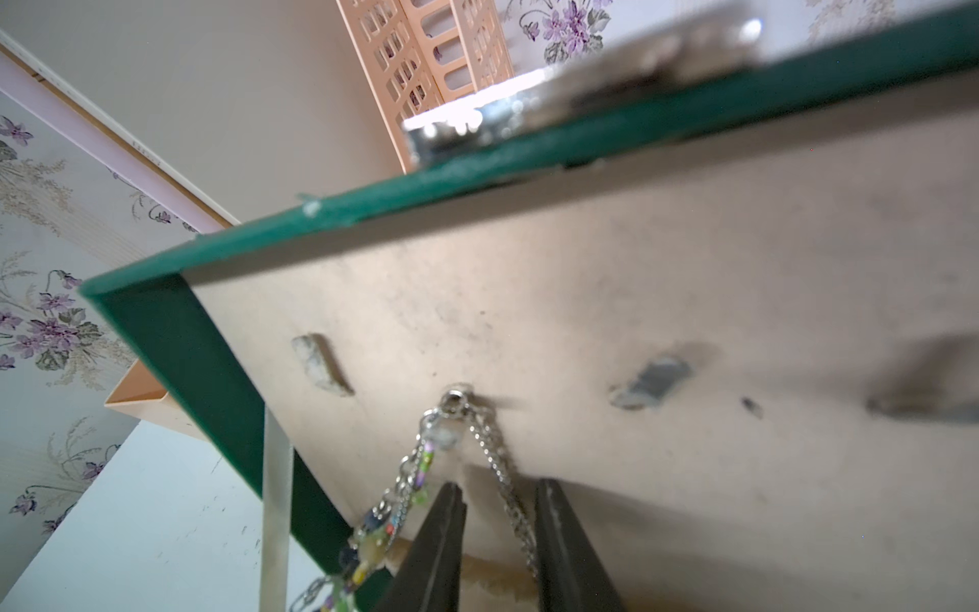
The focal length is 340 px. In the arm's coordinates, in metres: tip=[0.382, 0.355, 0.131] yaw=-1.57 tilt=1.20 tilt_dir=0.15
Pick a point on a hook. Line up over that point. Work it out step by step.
Hook: pixel (456, 398)
Going straight down, the gripper lands at: (494, 499)
Gap right in the picture ≈ 0.001 m
Gap up in the picture ≈ 0.015 m
Picture right, in the arm's axes = (cos(yaw), sin(yaw)) = (cos(-1.57), sin(-1.57)) = (0.001, -1.000)
Picture up, in the arm's axes = (-sin(yaw), cos(yaw)) = (1.000, 0.001)
Move = gap right × picture right + gap up × picture up = 0.001 × (0.001, -1.000) + 0.015 × (1.000, 0.001) = (0.015, -0.001) m
New position = tip + move = (0.382, 0.355) + (0.015, -0.001) = (0.397, 0.354) m
Distance to move = √(0.015² + (-0.001)²) = 0.015 m
Already lined up (within 0.02 m)? 0.015 < 0.02, so yes
